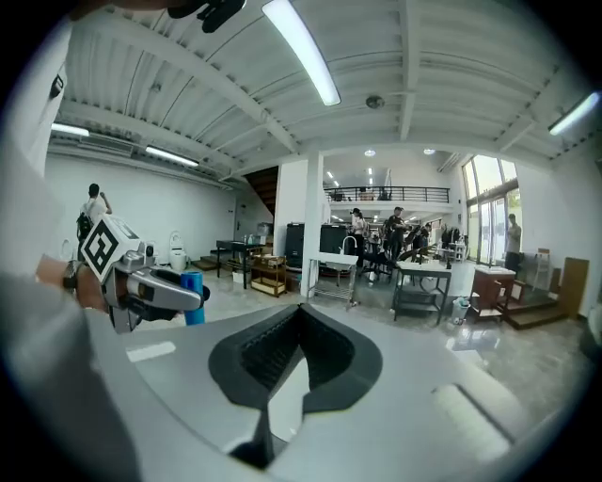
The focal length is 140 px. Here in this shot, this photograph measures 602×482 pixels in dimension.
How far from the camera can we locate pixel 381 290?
207.2cm

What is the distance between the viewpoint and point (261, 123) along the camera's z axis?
174.6 centimetres

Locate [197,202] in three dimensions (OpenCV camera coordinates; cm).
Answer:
(-324.0, -102.2, 382.0)

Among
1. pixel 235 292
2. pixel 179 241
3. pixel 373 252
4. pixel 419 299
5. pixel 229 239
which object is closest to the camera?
pixel 419 299

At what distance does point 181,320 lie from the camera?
1272 mm

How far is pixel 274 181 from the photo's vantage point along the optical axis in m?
3.803

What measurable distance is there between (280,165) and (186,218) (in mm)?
3217

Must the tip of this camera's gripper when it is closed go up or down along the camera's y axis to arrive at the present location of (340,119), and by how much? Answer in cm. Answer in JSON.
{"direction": "up", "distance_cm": 182.1}

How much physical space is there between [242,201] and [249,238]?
304.5 cm

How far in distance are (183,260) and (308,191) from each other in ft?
12.009

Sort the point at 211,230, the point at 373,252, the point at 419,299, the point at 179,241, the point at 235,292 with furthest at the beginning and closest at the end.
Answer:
the point at 211,230
the point at 179,241
the point at 373,252
the point at 235,292
the point at 419,299

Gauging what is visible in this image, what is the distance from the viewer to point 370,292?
210.5 cm

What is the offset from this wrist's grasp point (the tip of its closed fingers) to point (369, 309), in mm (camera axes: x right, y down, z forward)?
(1081, 1106, 1867)

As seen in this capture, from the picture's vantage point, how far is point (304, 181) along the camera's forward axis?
11.826ft

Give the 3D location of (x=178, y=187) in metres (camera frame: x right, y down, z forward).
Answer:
(-3.541, -1.380, 3.251)

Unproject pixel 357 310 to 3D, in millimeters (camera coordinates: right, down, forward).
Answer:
(874, 1145, 1958)

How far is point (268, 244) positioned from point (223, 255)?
6.582 feet

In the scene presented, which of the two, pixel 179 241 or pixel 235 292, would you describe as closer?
pixel 235 292

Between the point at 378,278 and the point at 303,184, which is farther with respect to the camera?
the point at 303,184

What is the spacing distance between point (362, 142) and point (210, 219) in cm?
474.8

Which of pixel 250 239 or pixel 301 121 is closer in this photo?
pixel 301 121

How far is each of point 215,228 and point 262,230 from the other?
5.950 feet

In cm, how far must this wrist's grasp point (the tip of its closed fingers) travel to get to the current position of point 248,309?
219.0

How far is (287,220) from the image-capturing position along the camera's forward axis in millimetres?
3212

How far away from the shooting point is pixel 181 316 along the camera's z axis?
1.337 m

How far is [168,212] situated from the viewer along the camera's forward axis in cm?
309.8

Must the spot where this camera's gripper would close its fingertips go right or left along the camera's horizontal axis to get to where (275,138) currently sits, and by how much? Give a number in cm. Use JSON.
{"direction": "left", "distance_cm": 48.2}
